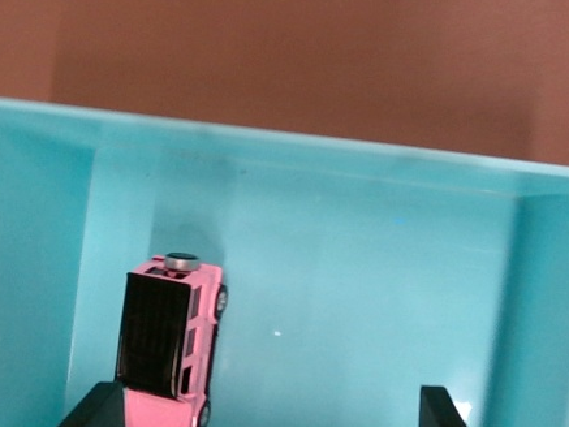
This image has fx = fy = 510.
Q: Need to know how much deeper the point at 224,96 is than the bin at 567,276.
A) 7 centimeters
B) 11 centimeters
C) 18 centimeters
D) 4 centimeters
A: B
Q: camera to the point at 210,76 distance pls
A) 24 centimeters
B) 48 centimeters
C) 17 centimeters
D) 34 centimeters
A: D
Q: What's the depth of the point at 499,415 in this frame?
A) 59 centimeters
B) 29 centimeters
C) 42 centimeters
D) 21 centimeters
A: B
